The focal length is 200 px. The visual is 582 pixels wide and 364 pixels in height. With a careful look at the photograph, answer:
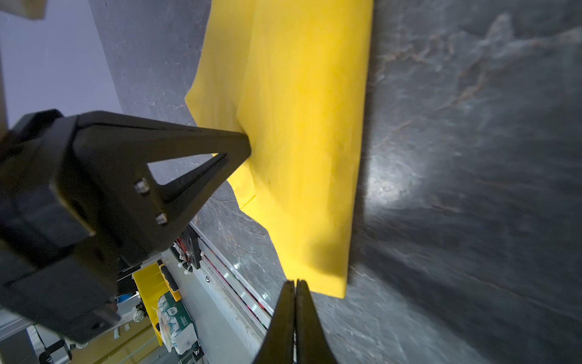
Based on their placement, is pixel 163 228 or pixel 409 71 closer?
pixel 409 71

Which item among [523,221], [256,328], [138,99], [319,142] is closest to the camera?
[523,221]

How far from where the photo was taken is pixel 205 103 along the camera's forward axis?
167 millimetres

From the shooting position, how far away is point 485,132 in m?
0.059

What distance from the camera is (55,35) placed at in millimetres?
415

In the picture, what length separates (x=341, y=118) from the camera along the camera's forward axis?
0.085m

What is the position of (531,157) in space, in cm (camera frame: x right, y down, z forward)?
(6.3, -0.4, 5.4)

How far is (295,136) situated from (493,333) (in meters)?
0.103

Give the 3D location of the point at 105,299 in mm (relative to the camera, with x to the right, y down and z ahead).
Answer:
(-76, 47, 82)

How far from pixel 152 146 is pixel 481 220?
13.2 cm

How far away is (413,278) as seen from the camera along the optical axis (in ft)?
0.283

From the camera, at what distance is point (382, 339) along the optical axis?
108mm

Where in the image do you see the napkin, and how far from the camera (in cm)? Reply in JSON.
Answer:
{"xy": [302, 141], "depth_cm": 10.0}

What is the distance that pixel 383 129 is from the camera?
3.07 inches

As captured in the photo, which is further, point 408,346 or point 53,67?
point 53,67

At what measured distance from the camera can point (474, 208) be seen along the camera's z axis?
6.5 centimetres

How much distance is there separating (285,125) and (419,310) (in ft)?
0.327

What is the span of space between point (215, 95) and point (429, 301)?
170 mm
